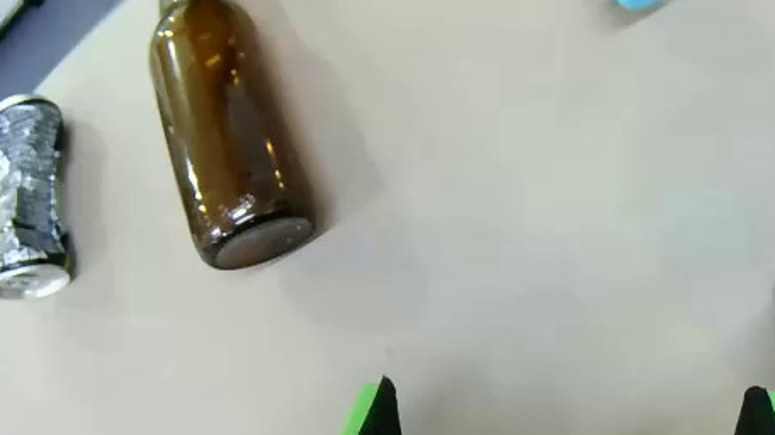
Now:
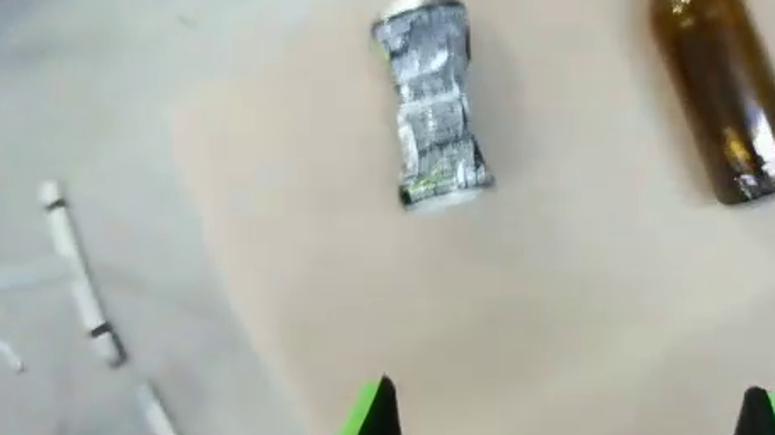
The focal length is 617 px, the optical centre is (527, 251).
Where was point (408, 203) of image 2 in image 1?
out of view
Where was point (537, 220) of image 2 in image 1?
[111, 302]
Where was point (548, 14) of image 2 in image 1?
[128, 92]
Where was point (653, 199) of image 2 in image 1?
[198, 271]
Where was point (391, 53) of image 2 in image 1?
out of view
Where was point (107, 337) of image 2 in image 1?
out of view
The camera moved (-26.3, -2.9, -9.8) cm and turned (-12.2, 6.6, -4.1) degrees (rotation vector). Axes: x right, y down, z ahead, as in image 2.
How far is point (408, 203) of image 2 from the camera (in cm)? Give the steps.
Match in image 1: out of view, so can't triangulate
Estimated depth ≈ 30.7 cm
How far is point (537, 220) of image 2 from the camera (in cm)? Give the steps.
Match in image 1: (111, 302)
Lens distortion: too large to triangulate
Estimated depth ≈ 35.1 cm
